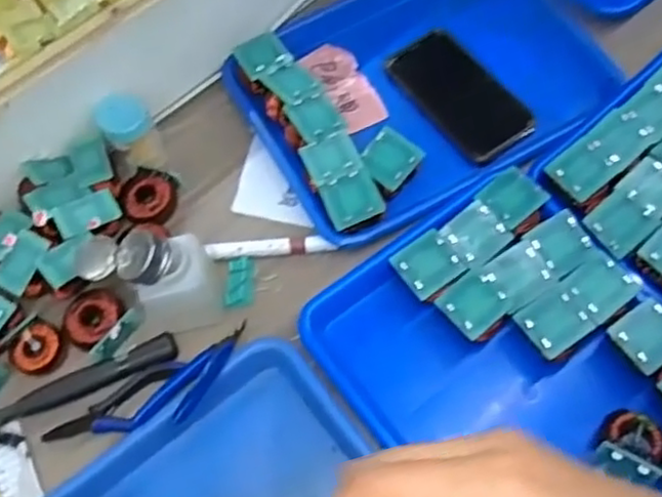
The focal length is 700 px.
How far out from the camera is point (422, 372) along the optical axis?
0.589 m

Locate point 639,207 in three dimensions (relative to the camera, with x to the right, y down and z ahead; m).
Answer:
(0.260, -0.034, 0.583)

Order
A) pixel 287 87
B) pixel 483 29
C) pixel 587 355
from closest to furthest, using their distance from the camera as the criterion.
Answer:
pixel 587 355 → pixel 287 87 → pixel 483 29

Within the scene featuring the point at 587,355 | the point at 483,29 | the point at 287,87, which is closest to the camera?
the point at 587,355

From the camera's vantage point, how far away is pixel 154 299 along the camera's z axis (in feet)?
1.780

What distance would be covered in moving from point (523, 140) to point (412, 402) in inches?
10.48

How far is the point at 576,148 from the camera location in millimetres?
611

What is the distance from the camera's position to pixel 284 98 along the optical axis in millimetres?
654

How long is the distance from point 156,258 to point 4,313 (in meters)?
0.156

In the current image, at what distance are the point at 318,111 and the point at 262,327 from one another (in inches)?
8.13

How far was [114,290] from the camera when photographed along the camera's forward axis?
62.5 centimetres

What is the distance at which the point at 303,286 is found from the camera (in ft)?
2.062

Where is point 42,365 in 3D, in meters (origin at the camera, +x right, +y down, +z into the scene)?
(-0.242, 0.098, 0.593)

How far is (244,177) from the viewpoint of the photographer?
0.674 metres

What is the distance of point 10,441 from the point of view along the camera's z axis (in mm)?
580

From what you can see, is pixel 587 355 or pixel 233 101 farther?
pixel 233 101

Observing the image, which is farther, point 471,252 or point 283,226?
point 283,226

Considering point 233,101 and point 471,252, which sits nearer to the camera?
point 471,252

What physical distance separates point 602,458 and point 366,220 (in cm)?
27.0

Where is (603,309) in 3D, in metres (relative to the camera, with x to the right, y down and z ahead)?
(0.215, 0.049, 0.549)

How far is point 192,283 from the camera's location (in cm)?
54.9

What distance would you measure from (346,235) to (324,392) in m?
0.140

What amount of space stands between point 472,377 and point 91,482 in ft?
1.031
